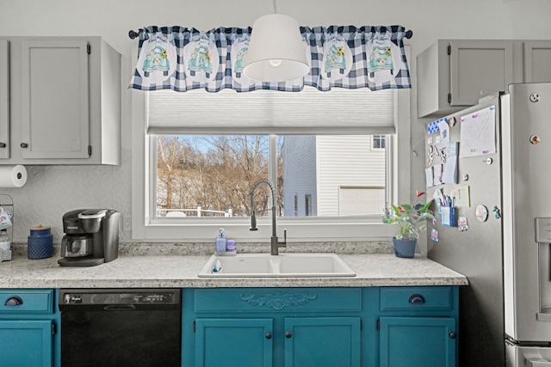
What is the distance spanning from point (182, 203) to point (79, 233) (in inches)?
27.0

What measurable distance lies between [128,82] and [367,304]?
6.62 feet

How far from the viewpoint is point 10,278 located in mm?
1940

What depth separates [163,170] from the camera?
2.68 meters

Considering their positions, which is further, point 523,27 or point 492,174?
point 523,27

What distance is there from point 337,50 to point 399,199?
1061 millimetres

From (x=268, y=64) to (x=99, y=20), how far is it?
1.47 m

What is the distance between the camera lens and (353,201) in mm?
2721

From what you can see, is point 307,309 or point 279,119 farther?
point 279,119

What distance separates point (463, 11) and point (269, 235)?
201 cm

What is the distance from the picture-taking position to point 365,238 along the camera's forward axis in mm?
2584

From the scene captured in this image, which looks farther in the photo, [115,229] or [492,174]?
[115,229]

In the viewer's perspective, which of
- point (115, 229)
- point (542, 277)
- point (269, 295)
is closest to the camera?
point (542, 277)

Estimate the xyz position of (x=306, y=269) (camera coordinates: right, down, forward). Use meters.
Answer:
(0.19, 0.55, 2.46)

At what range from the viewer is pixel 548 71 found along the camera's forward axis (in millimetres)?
2254

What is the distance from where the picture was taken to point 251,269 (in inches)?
96.1

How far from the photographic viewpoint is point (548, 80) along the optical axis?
2264 mm

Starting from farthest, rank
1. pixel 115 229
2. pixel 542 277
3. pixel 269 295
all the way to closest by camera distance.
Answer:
pixel 115 229, pixel 269 295, pixel 542 277

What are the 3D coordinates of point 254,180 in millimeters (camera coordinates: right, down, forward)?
(-147, -18, 2695)

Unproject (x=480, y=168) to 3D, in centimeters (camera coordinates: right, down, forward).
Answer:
(96, -7, 181)

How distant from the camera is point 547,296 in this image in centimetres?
161

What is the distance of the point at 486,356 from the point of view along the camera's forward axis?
181 cm

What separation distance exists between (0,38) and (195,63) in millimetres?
1092
